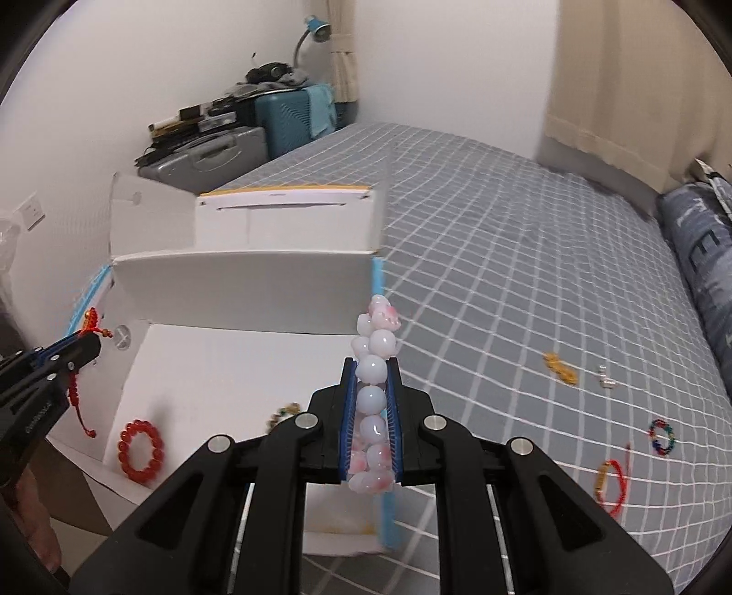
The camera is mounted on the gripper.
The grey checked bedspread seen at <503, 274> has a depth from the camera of 0.451 m.
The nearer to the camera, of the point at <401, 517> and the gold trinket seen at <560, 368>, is the point at <401, 517>.
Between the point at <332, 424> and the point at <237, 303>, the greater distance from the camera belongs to the point at <237, 303>.
